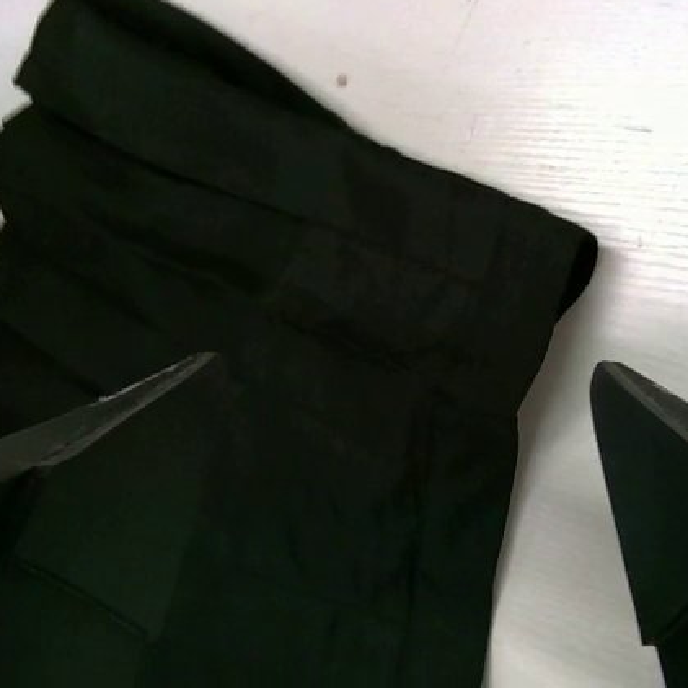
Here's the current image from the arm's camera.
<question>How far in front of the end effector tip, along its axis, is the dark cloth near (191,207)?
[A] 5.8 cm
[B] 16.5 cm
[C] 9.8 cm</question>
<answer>B</answer>
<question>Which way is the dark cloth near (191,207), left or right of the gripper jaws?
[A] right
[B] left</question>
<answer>B</answer>
